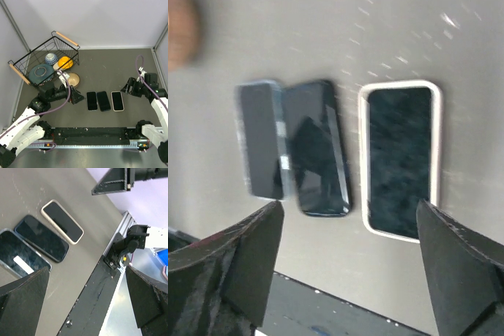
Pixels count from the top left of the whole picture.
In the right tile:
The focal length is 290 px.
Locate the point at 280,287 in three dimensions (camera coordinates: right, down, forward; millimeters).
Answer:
(-78, 171, 417)

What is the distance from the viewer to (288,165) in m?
0.355

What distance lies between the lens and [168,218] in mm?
567

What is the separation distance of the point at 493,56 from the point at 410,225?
16.7 cm

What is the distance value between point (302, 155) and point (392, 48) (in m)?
0.150

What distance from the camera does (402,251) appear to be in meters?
0.298

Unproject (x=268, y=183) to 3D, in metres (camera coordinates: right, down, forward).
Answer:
(-0.087, 0.020, 0.379)

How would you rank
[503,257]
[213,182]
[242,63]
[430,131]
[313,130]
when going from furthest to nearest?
[213,182] > [242,63] > [313,130] > [430,131] > [503,257]

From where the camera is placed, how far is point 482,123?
0.761 feet

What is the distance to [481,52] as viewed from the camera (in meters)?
0.223

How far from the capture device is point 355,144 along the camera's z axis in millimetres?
306

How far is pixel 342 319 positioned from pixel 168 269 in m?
0.343

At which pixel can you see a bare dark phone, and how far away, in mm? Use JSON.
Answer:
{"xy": [314, 146], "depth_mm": 323}

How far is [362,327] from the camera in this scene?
34.9 cm

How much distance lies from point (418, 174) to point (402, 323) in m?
0.179

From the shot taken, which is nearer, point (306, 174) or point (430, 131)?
point (430, 131)

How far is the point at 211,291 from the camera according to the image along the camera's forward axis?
3.08 inches

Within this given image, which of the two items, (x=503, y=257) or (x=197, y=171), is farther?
(x=197, y=171)

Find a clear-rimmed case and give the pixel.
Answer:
(260, 139)
